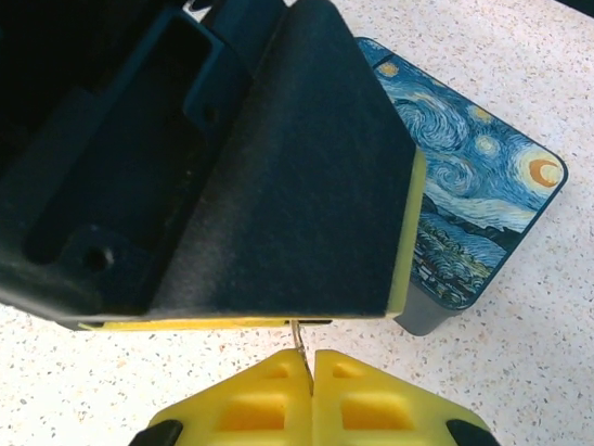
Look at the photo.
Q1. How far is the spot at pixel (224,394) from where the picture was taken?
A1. 7.3 cm.

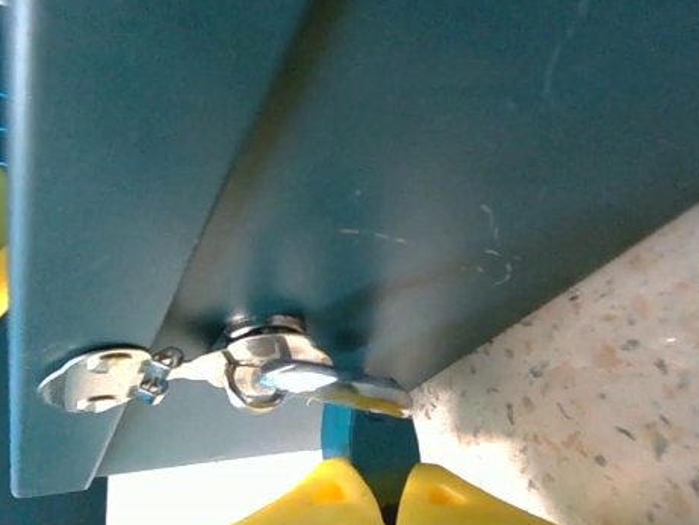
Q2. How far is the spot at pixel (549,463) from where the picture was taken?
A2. 9.2 cm.

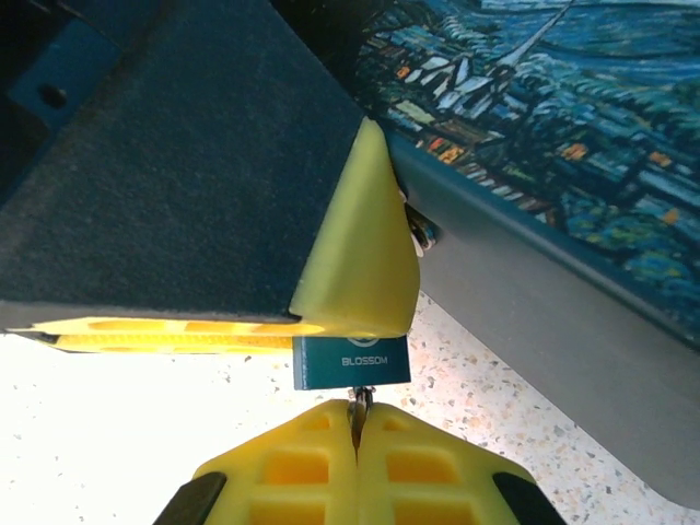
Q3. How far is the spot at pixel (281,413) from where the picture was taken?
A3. 17.7 cm.

